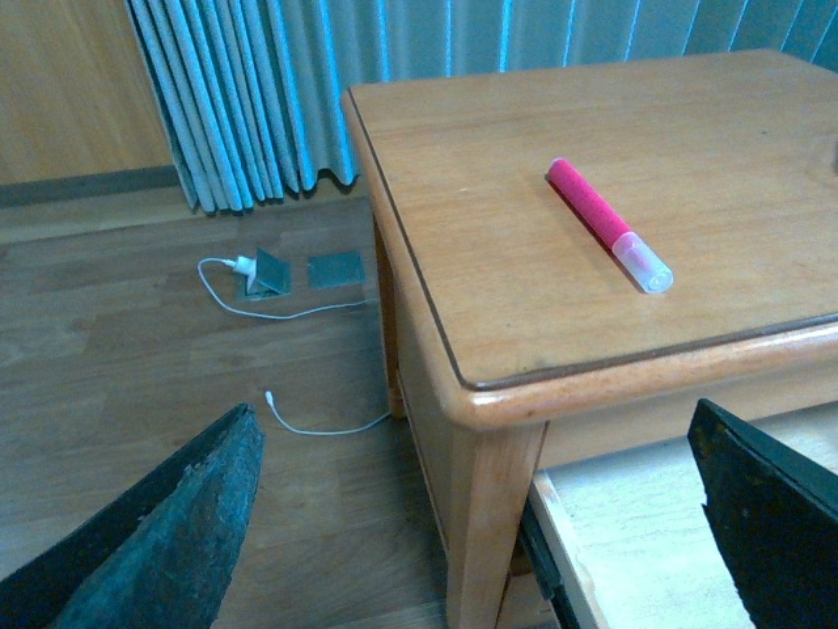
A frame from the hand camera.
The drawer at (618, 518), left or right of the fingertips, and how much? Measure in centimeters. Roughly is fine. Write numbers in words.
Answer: fourteen centimetres to the right
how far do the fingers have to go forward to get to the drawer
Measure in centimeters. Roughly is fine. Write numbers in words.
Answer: eighteen centimetres
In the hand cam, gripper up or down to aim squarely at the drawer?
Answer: down
